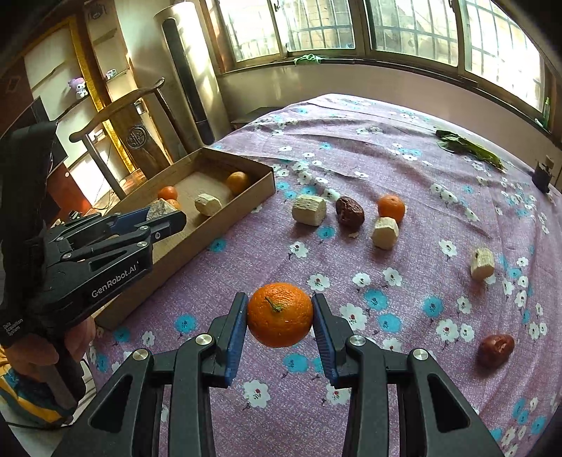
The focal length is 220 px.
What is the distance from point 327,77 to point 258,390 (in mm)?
1542

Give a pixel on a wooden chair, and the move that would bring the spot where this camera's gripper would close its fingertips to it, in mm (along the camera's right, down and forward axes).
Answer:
(130, 122), offset (-586, -514, 476)

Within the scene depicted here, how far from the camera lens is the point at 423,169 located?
0.929 feet

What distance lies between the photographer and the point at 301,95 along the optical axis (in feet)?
4.261

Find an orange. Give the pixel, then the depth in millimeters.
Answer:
[280,315], 101 millimeters

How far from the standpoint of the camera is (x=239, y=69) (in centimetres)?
141.0

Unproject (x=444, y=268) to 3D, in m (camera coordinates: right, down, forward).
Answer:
(0.178, 0.028, 0.178)

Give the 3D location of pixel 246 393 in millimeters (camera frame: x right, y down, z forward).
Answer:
(-26, 125, 146)

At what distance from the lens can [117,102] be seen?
0.514 metres

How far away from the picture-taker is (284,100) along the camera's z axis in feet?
4.666

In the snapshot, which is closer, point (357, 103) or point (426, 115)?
point (426, 115)

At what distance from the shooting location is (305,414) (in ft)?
0.418

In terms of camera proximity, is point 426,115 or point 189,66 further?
point 189,66

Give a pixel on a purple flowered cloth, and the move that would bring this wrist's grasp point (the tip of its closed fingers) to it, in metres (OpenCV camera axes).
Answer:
(351, 141), offset (0.136, -0.224, 0.222)

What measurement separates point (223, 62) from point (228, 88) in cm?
28.6

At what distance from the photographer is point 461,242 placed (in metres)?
0.188

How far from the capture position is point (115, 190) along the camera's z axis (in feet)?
2.104

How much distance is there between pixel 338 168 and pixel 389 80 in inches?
42.89

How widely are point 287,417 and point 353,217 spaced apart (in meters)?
0.202

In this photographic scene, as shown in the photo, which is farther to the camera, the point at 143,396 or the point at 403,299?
the point at 403,299
